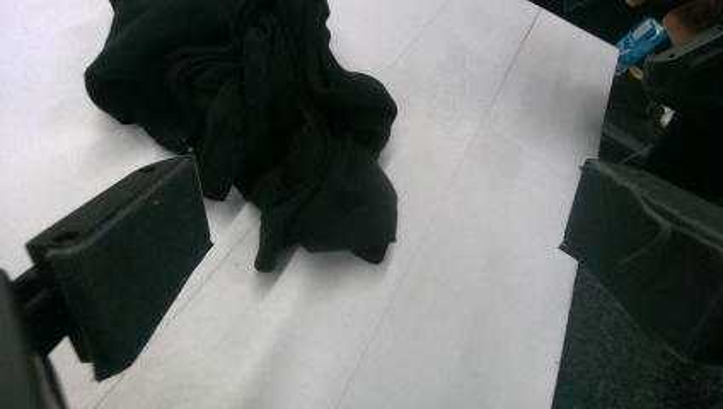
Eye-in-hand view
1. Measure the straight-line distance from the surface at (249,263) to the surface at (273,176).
2.0 inches.
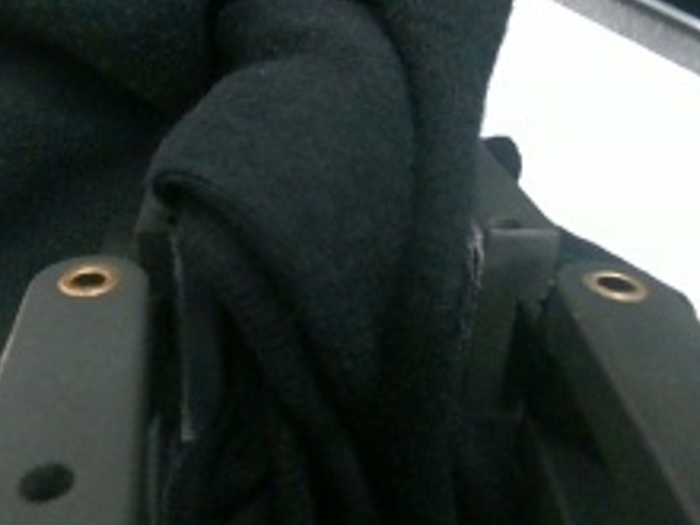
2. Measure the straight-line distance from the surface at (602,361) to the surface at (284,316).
1.3 inches.
